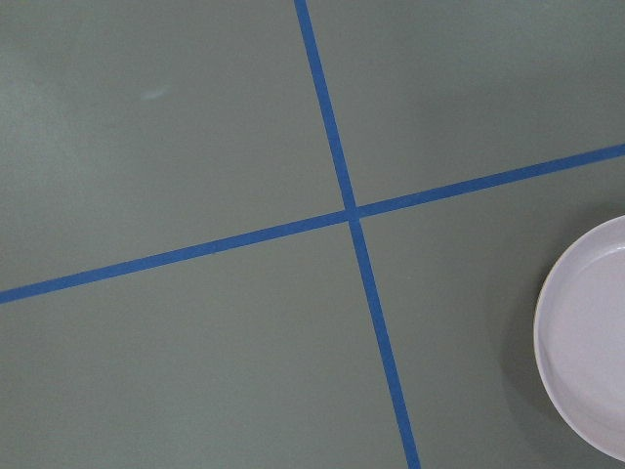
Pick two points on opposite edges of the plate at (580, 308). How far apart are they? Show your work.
Physical size ~ 15.3 cm
Edge pixels: (579, 238), (579, 435)
Size in the image = 435 - 238 = 197 px
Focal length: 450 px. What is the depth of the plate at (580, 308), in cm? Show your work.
Distance = focal length * physical size / size in the image = 450 * 15.3 / 197 = 34.9 cm
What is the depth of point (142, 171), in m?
0.40
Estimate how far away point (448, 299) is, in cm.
38.5
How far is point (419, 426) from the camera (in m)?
0.38
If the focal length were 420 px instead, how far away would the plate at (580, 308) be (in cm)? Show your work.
Distance = focal length * physical size / size in the image = 420 * 15.3 / 197 = 32.6 cm
